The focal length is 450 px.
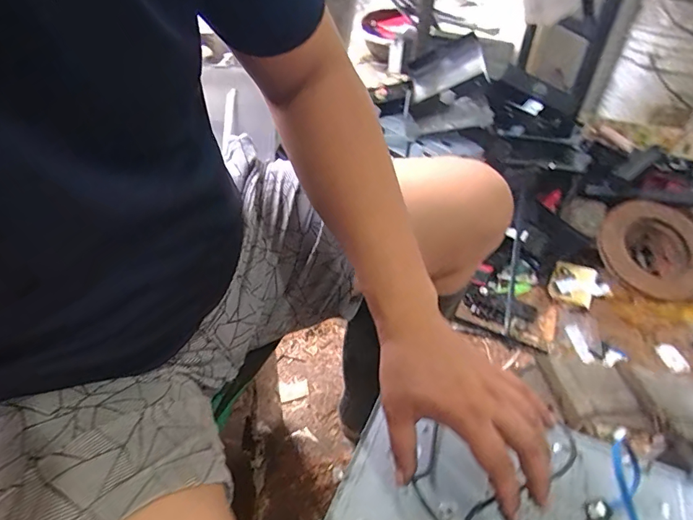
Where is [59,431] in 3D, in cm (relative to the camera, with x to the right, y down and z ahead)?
(-17.1, 10.2, 25.6)

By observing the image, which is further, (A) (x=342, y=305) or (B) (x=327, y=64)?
(A) (x=342, y=305)

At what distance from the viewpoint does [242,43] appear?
31.3 centimetres

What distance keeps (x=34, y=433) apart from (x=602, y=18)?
1.44 meters

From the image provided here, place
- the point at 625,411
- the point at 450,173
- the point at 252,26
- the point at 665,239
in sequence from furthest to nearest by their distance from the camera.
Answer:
the point at 665,239
the point at 450,173
the point at 625,411
the point at 252,26

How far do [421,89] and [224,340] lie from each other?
115.5 cm

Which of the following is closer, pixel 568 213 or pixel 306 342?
pixel 306 342

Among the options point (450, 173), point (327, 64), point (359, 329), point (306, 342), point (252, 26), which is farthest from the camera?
point (306, 342)

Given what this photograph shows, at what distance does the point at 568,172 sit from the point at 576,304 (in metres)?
0.37

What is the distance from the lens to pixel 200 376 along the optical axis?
1.307ft

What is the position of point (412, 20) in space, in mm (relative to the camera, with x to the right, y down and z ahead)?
(219, -816, 1563)

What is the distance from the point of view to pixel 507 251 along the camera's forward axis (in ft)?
3.63

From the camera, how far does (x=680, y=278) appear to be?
44.46 inches

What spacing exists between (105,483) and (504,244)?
3.340ft

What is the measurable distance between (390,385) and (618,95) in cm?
172.1

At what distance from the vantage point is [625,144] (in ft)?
4.38

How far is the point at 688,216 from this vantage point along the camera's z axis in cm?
115.4

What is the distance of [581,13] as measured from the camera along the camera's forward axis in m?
1.20

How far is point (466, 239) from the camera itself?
20.43 inches

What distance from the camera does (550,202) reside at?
1219 millimetres

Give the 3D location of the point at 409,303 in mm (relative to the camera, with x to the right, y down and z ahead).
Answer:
(46, 32, 344)

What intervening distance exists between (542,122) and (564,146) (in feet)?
0.28

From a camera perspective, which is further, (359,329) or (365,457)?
(359,329)
